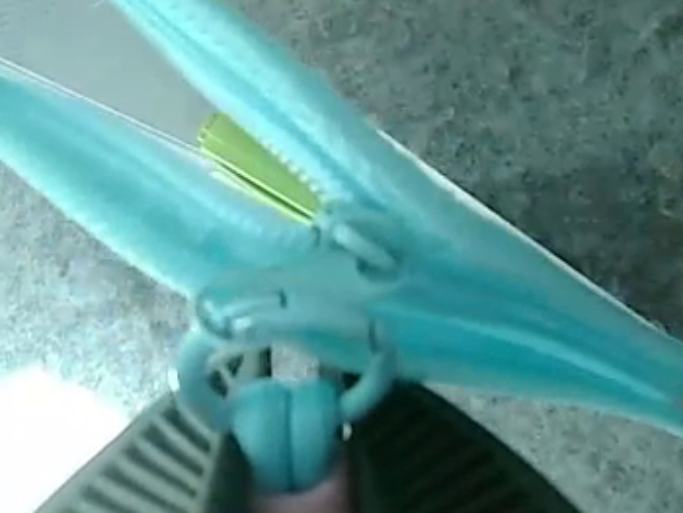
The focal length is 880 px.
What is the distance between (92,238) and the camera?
0.358 m

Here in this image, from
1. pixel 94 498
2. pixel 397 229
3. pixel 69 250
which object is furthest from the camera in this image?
pixel 69 250

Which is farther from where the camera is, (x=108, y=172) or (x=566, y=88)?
(x=566, y=88)

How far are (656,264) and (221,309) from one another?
206 millimetres

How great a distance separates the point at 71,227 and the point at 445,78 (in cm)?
16.4

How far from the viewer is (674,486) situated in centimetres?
28.4

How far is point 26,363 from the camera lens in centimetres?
36.6

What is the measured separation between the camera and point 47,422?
0.362m

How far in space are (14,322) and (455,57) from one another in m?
0.209

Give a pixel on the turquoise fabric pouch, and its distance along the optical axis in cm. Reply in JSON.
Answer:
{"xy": [506, 318], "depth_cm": 13.5}

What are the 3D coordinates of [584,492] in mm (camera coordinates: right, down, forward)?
(81, 78, 293)

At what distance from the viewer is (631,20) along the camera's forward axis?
0.950 feet

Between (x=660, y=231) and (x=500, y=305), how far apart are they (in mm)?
172

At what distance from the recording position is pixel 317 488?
0.363 ft

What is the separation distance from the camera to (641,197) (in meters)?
0.288

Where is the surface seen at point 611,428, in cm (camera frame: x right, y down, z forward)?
(8.9, 5.7, 29.0)

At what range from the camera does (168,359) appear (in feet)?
1.132

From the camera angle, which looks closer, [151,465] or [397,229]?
[151,465]
